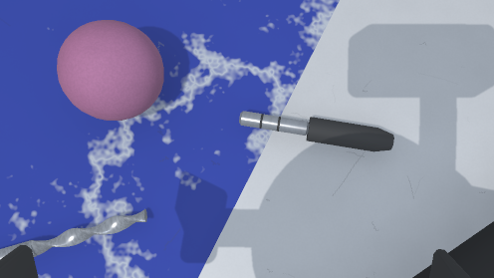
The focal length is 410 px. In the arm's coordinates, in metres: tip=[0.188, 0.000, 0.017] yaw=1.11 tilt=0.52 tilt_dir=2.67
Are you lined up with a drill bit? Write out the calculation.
Drill bit: at (37, 246)
Spot straight below the gripper: (250, 247)
Gap right in the picture ≈ -0.087 m
Gap up in the picture ≈ 0.000 m
Picture right, in the arm's axes = (cos(yaw), sin(yaw)) = (cos(1.11), sin(1.11)) = (0.445, 0.896)
Picture up, in the arm's axes = (-sin(yaw), cos(yaw)) = (-0.896, 0.445)
Move = gap right · picture right + gap up · picture up = -0.087 · (0.445, 0.896) + 0.000 · (-0.896, 0.445) = (-0.039, -0.078) m
Target = tip + move = (0.188, 0.000) + (-0.039, -0.078) = (0.149, -0.078) m
Distance to move = √((-0.039)² + (-0.078)²) = 0.087 m
Lined up (within 0.02 m)? 0.087 ≥ 0.02, so no
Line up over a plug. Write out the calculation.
Plug: at (324, 130)
Spot straight below the gripper: (250, 247)
Gap right in the picture ≈ 0.031 m
Gap up in the picture ≈ 0.049 m
Picture right, in the arm's axes = (cos(yaw), sin(yaw)) = (cos(1.11), sin(1.11)) = (0.445, 0.896)
Picture up, in the arm's axes = (-sin(yaw), cos(yaw)) = (-0.896, 0.445)
Move = gap right · picture right + gap up · picture up = 0.031 · (0.445, 0.896) + 0.049 · (-0.896, 0.445) = (-0.030, 0.050) m
Target = tip + move = (0.188, 0.000) + (-0.030, 0.050) = (0.158, 0.050) m
Distance to move = √((-0.030)² + 0.050²) = 0.058 m
Lined up before the move (within 0.02 m)? 0.058 ≥ 0.02, so no
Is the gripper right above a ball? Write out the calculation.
Ball: at (110, 70)
Spot straight below the gripper: (250, 247)
Gap right in the picture ≈ -0.050 m
Gap up in the picture ≈ 0.065 m
Picture right, in the arm's axes = (cos(yaw), sin(yaw)) = (cos(1.11), sin(1.11)) = (0.445, 0.896)
Picture up, in the arm's axes = (-sin(yaw), cos(yaw)) = (-0.896, 0.445)
Move = gap right · picture right + gap up · picture up = -0.050 · (0.445, 0.896) + 0.065 · (-0.896, 0.445) = (-0.080, -0.016) m
Target = tip + move = (0.188, 0.000) + (-0.080, -0.016) = (0.108, -0.016) m
Distance to move = √((-0.080)² + (-0.016)²) = 0.082 m
Lined up (within 0.02 m)? 0.082 ≥ 0.02, so no
